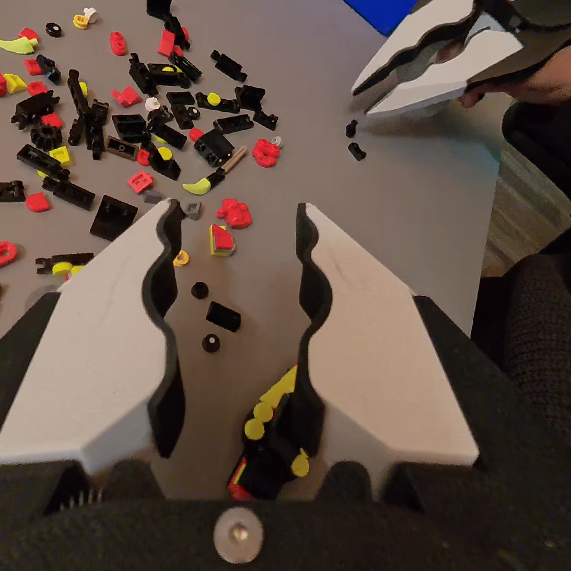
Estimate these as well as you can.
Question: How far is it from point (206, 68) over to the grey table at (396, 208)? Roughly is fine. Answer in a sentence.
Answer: The grey table at (396, 208) lies at a distance from point (206, 68) of about 0.17 m.

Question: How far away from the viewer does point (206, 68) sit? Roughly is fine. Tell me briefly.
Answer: In camera coordinates, point (206, 68) has a depth of 0.26 m.

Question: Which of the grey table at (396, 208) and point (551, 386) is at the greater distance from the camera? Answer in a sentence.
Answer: Of the grey table at (396, 208) and point (551, 386), the one sitting further away is the grey table at (396, 208).

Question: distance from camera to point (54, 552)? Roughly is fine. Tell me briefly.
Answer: In camera coordinates, point (54, 552) has a depth of 0.05 m.

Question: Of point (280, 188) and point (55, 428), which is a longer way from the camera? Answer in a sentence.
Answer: Of the two, point (280, 188) and point (55, 428), the farther is point (280, 188).

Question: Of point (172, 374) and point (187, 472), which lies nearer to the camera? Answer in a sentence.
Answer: Between point (172, 374) and point (187, 472), the one that comes first in depth is point (172, 374).

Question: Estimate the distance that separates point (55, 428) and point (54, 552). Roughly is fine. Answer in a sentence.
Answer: The real-world distance between point (55, 428) and point (54, 552) is approximately 0.02 m.

